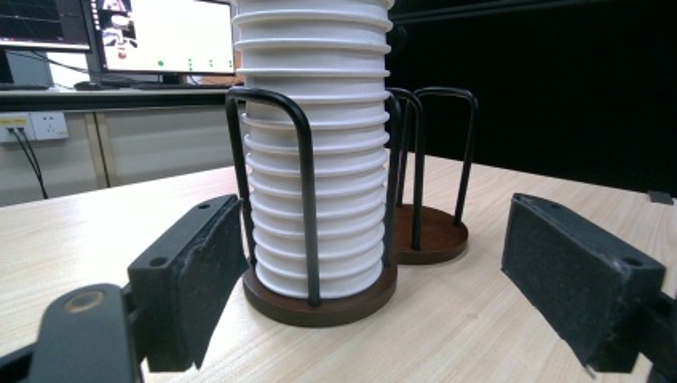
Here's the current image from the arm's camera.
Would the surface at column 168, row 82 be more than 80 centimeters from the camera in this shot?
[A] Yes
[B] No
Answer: A
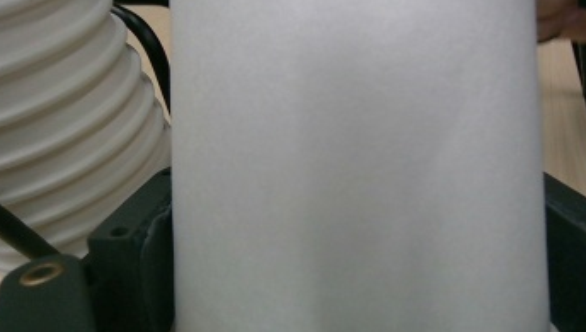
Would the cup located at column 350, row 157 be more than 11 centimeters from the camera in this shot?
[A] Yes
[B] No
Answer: B
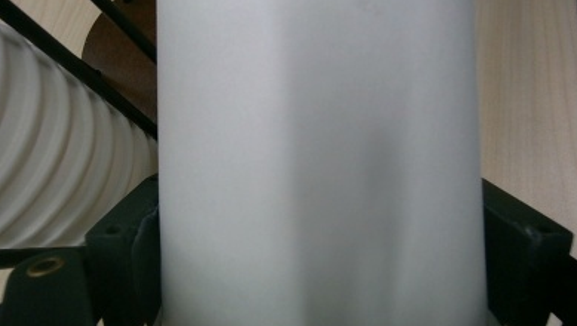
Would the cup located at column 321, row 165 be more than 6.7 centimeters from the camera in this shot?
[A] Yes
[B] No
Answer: B
